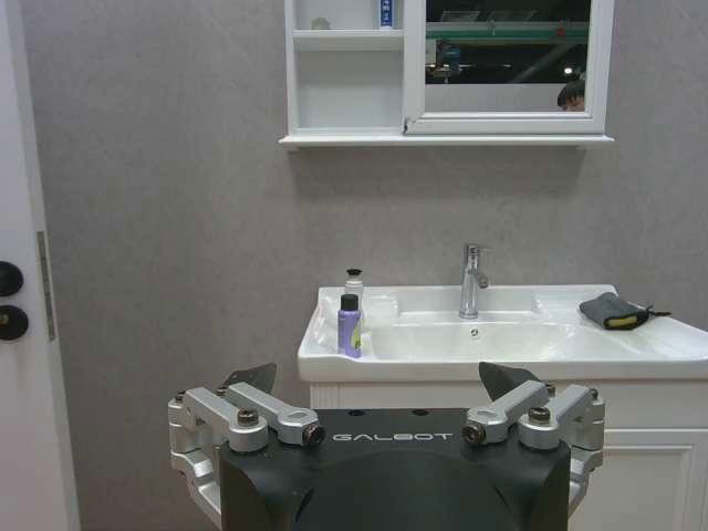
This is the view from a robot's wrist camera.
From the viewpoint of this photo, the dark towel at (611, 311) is 97.3 cm away.
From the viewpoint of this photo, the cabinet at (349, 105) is 103.4 cm away.
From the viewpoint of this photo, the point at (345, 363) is 72.1 cm away.
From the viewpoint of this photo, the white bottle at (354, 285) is 90.6 cm away.
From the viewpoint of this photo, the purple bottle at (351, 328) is 81.0 cm away.
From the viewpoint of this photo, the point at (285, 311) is 113.0 cm away.
